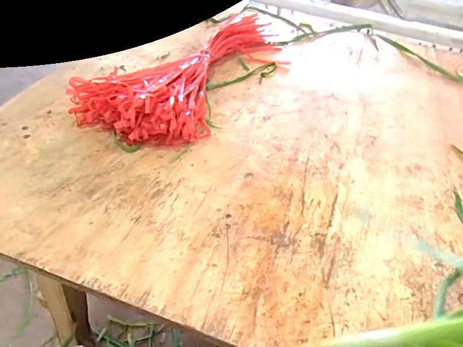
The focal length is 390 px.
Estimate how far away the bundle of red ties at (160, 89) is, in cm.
53.6
